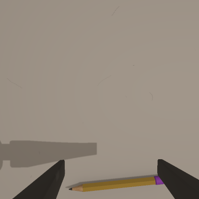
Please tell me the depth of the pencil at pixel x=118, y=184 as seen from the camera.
6.0 inches.

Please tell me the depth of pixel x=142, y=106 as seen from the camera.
6.3 inches.

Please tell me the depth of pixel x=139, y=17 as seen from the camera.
6.1 inches.

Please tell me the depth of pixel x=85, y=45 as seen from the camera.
6.1 inches.

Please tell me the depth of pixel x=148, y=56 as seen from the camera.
6.2 inches.

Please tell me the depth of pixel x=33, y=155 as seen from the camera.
6.1 inches.

